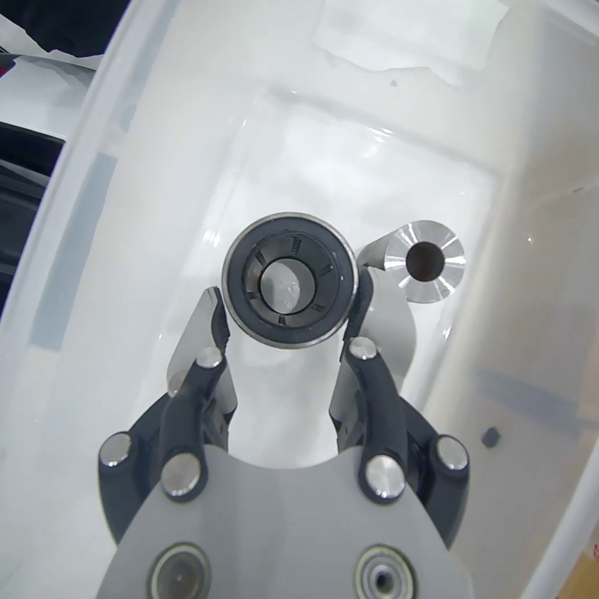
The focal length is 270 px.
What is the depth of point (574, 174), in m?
0.121
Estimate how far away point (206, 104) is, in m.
0.153
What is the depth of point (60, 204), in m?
0.072
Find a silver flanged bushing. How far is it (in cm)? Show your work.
Location: (426, 260)
Edges: (387, 234), (457, 285)
Span in pixels = √((457 - 387)² + (285 - 234)²) = 87 px
True span ≈ 3.9 cm
Depth = focal length × true span / span in pixels = 270 × 3.9 / 87 = 12.1 cm
